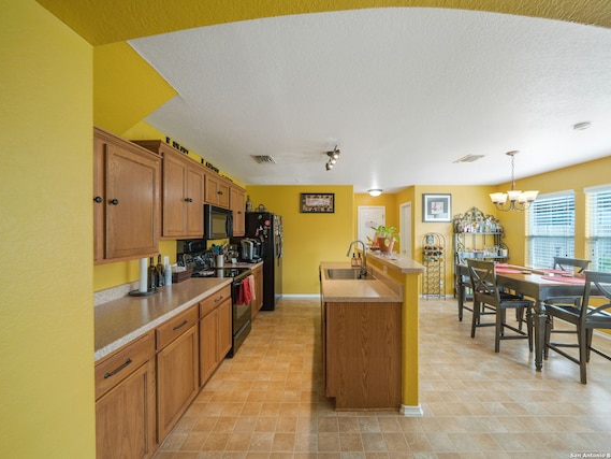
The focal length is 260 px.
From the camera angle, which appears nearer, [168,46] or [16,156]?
[16,156]

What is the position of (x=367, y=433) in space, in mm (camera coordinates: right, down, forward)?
(439, 1416, 1756)

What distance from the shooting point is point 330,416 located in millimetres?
1942

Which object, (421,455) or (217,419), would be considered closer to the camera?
(421,455)

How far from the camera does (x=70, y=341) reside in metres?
0.87

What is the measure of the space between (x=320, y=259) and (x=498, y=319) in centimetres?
328

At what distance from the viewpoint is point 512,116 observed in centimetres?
211

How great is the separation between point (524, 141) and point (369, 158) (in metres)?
1.71

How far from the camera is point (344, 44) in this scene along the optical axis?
1.35 m

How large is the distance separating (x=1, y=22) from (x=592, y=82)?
2.85 metres

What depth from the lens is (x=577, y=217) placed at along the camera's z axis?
3564mm

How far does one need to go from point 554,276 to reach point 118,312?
14.2ft

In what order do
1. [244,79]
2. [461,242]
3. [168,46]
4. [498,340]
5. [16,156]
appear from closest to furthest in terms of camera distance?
[16,156], [168,46], [244,79], [498,340], [461,242]

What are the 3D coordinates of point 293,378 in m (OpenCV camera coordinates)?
(-0.10, 1.43, 2.46)

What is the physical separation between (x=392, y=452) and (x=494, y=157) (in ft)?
11.6

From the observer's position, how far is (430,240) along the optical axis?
5338 mm

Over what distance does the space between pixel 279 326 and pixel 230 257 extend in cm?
131

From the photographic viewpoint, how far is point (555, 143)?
2.72 metres

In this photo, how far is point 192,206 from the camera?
2.71 meters

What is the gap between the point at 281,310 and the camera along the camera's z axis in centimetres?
468

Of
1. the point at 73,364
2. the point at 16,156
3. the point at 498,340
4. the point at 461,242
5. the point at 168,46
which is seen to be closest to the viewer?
the point at 16,156

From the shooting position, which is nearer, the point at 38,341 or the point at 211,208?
the point at 38,341

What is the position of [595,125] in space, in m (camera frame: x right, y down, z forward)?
(2.69, -0.96, 2.22)
